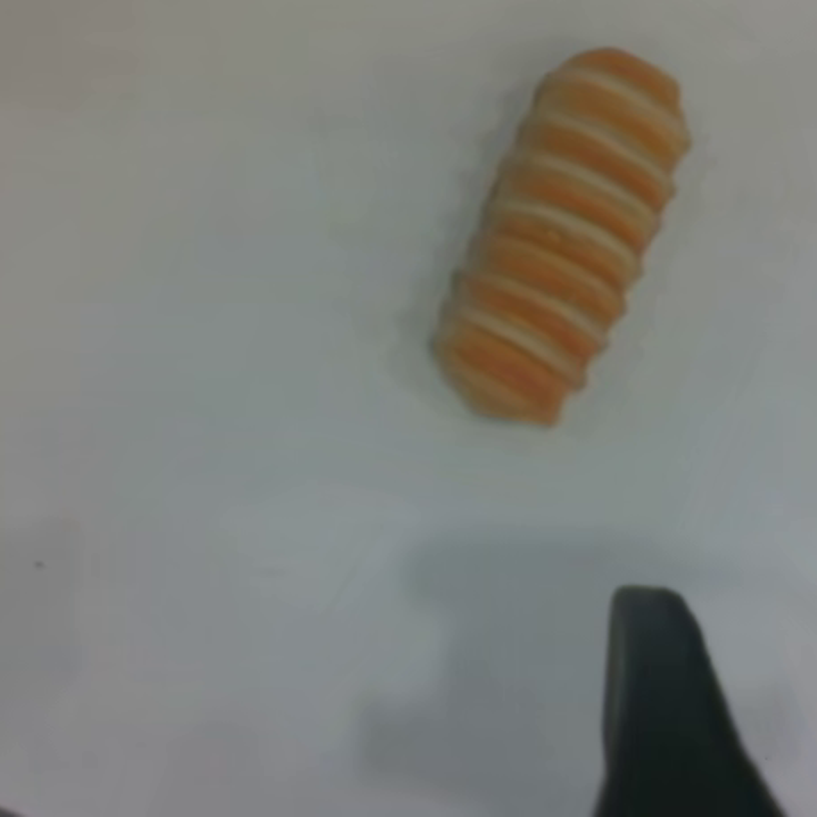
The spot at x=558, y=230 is 1.7 in above the table.
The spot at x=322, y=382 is 0.0 in above the table.
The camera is 16.0 in above the table.
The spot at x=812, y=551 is 0.0 in above the table.
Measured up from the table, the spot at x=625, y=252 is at 1.4 in.
